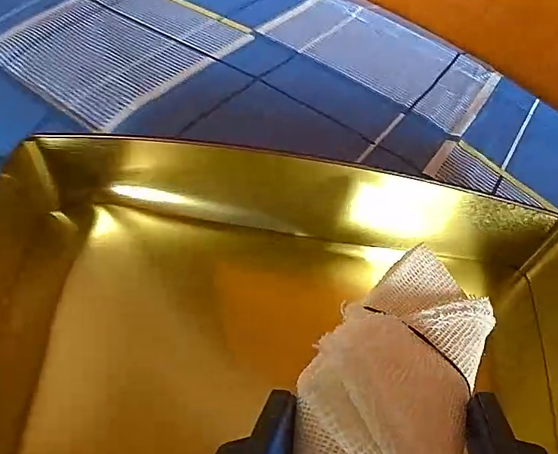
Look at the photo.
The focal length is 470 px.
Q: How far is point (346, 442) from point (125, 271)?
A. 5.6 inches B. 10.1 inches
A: A.
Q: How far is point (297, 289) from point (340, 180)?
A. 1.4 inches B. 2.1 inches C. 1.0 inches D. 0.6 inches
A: B.
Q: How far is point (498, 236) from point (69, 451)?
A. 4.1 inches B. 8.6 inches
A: B.
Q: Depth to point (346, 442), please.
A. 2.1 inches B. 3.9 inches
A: B.
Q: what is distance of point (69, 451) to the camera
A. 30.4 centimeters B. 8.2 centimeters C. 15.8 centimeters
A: C.
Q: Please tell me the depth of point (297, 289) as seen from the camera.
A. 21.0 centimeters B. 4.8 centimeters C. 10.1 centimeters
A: A.
